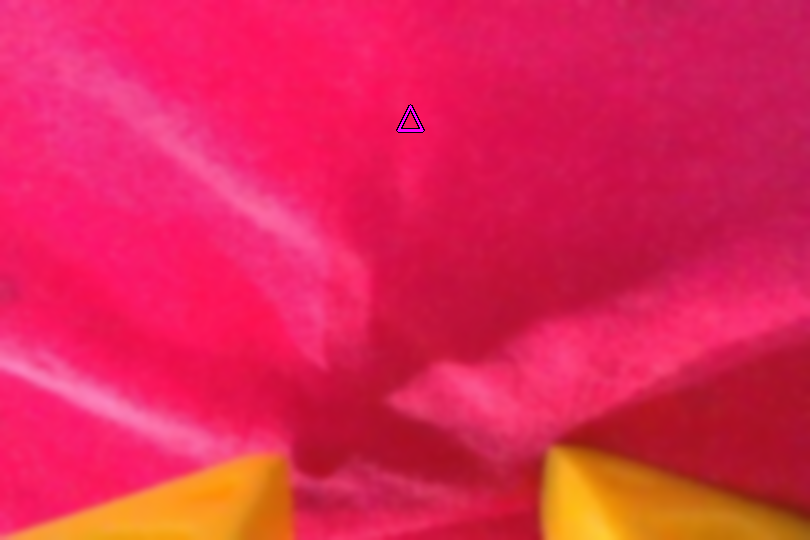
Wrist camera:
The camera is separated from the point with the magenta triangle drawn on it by 0.084 meters.
